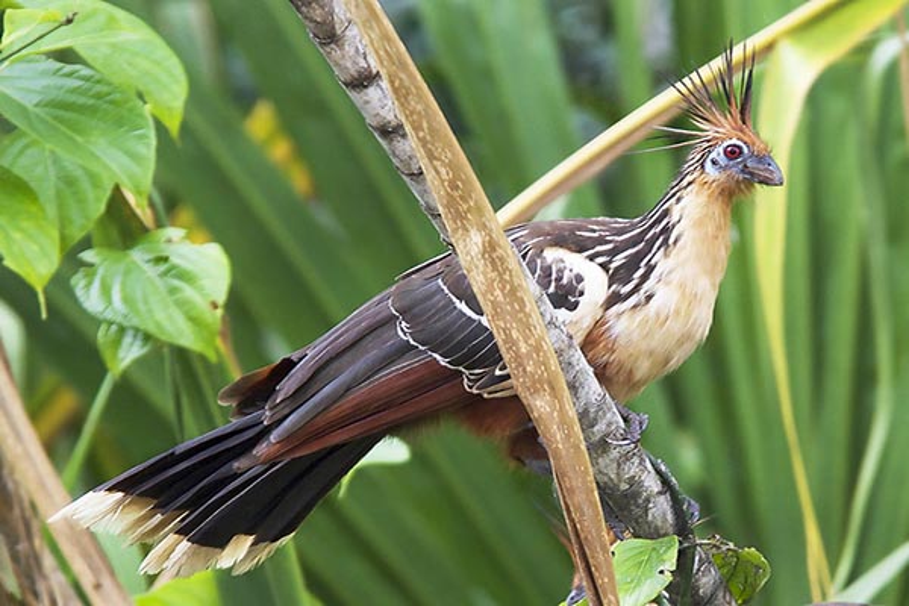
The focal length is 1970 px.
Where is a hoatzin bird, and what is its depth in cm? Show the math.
Pixel: (449, 355)
Endpoints: (128, 537), (776, 173)
Apparent span = √((776 - 128)² + (537 - 173)²) = 743 px
Actual span ≈ 58.0 cm
Depth = focal length · actual span / apparent span = 1970 · 58.0 / 743 = 153.8 cm
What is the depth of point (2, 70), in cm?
128.6
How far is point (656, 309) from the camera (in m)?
1.543
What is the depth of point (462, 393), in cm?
154.6
